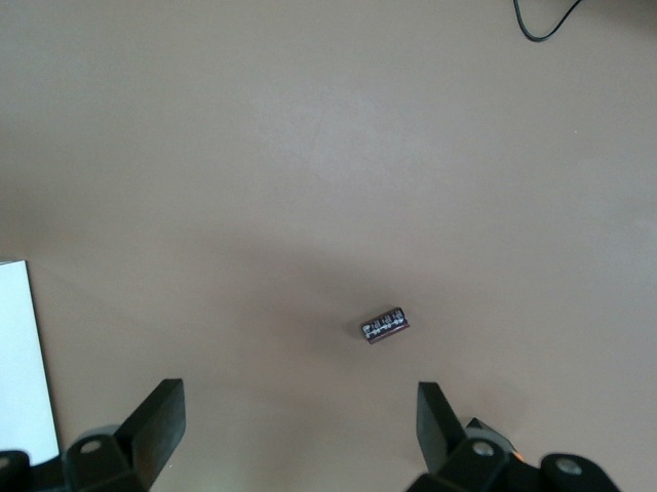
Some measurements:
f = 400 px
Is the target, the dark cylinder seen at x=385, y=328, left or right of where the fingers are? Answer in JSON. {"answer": "right"}
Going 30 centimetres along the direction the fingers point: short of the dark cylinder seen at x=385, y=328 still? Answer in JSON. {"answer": true}
